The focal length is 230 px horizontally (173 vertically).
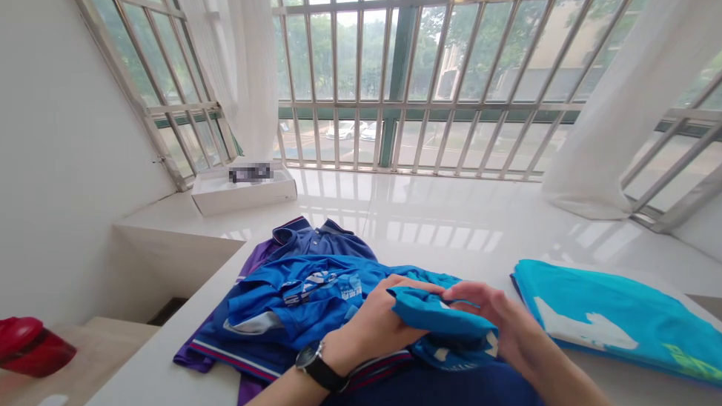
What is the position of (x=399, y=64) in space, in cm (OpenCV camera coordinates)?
(15.8, -74.3, 88.6)

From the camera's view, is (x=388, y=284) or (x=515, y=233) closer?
(x=388, y=284)

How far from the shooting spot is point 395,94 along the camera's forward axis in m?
0.96

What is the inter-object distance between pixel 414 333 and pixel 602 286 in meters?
0.38

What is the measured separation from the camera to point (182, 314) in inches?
16.14

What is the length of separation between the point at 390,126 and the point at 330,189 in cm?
56.6

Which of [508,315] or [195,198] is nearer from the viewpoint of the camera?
[508,315]

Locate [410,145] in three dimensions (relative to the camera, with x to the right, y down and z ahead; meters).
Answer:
(0.235, -0.363, 1.090)

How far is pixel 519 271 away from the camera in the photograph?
48.1 centimetres

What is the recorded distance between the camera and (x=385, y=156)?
1167mm

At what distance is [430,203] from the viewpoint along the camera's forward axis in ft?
4.35

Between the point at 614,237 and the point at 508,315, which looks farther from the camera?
the point at 614,237

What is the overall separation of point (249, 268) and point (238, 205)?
18.34 inches

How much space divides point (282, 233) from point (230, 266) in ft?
0.48

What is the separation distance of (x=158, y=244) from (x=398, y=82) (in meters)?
1.44

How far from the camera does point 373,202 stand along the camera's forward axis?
1.39 m

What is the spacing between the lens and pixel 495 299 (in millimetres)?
286

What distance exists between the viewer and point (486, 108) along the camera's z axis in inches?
36.41

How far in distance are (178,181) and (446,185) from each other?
50.75 inches

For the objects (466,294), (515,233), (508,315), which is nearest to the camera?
(508,315)

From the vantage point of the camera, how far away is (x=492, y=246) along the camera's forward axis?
140.5 centimetres

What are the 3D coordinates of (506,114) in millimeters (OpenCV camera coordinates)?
(587, -472, 938)

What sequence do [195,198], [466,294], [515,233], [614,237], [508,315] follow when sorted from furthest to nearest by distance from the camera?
[515,233], [614,237], [195,198], [466,294], [508,315]
